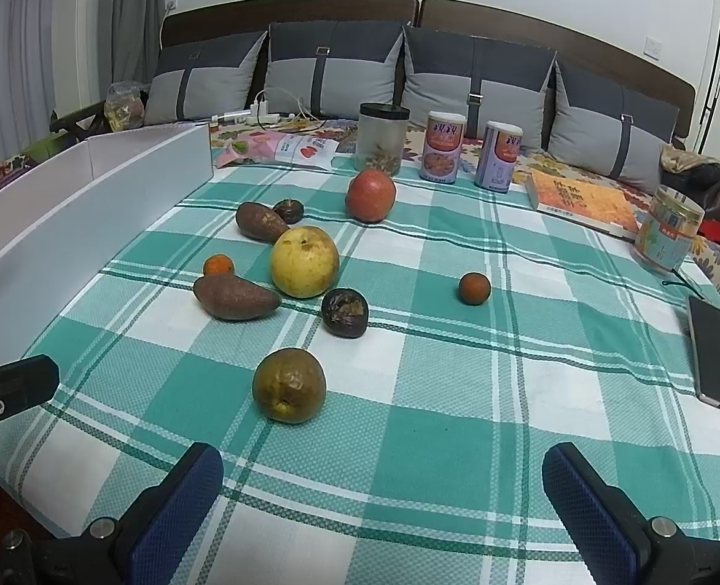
- For pixel 520,445 and pixel 171,212, whose distance to the camera is larger?
- Pixel 171,212 is further.
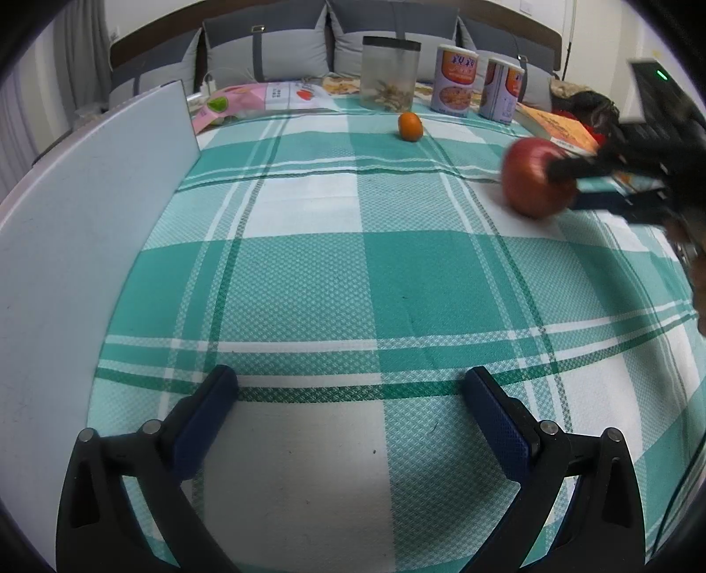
- For pixel 179,373 and pixel 489,195, whose distance to the camera is larger?
- Pixel 489,195 is further.
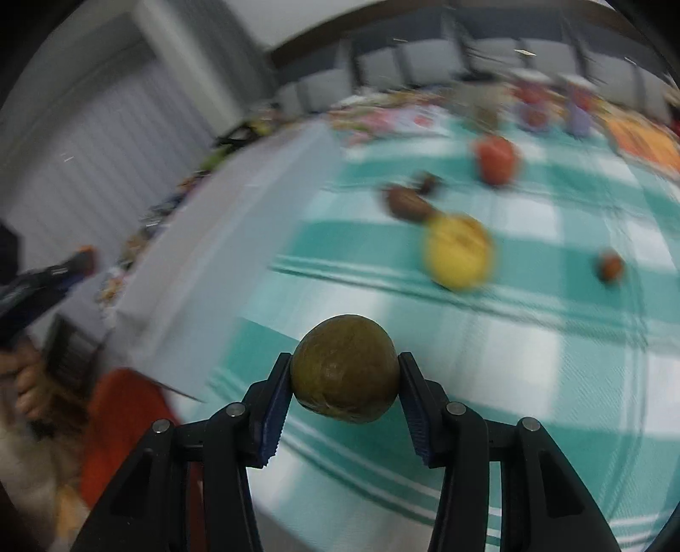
- For pixel 525,393 and pixel 430,255, whose distance to the camera is larger?
- Pixel 430,255 is further.
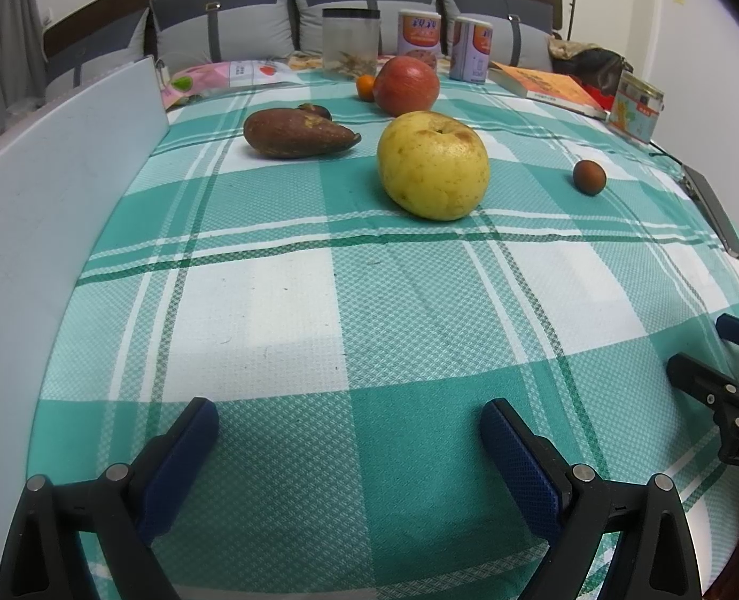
- For pixel 392,227 and pixel 301,379, whose distance to the camera is larger?
- Pixel 392,227 is further.
